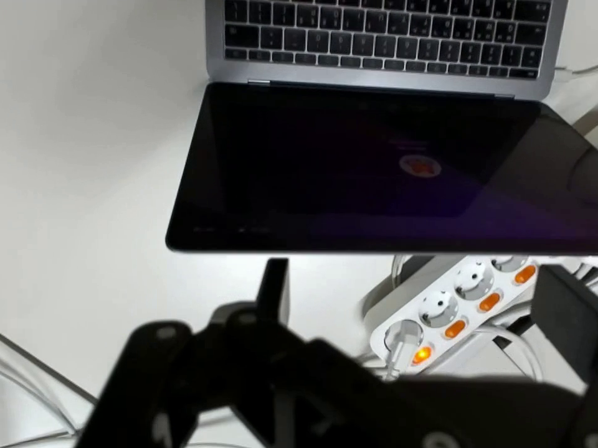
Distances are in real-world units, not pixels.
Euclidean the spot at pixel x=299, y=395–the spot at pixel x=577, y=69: 17.4 inches.
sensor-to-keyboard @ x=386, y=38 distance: 14.9 inches.
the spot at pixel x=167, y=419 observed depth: 3.5 inches.
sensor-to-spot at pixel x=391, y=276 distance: 18.0 inches.
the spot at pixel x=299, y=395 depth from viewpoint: 3.5 inches.
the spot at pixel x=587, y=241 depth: 9.8 inches.
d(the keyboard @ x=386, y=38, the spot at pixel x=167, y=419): 14.2 inches.
